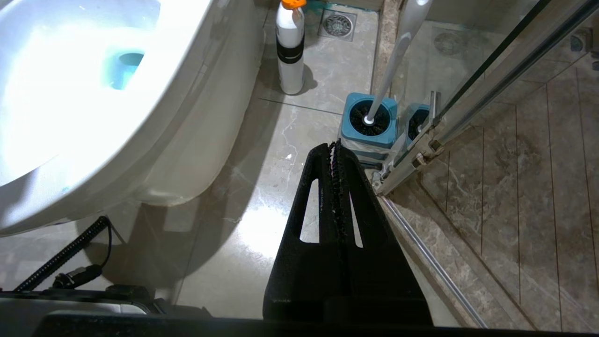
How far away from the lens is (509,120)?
2.468ft

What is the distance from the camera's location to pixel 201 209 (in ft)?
2.275

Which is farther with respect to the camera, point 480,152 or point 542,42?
point 480,152

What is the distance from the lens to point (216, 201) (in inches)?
27.53

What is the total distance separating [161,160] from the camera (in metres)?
0.451

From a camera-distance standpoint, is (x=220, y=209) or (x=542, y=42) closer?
(x=542, y=42)

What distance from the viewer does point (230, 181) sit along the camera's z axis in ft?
2.338

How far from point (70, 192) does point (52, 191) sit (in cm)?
1.6

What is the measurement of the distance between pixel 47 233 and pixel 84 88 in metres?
0.396

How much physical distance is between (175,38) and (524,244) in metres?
0.780

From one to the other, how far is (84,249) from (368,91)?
0.780 m

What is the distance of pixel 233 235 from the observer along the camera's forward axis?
0.679m

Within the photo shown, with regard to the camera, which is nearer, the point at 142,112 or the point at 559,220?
the point at 142,112

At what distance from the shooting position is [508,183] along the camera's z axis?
0.704m

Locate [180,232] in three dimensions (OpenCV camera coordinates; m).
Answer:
(-0.269, 0.138, 0.679)

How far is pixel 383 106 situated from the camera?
1.892 ft

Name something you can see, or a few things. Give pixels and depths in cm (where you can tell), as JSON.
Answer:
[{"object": "blue holder", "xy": [371, 140], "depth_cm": 55.3}, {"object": "orange cap", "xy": [293, 3]}, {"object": "brush handle", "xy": [393, 61]}]

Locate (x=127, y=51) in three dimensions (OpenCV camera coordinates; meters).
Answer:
(-0.308, -0.214, 0.531)
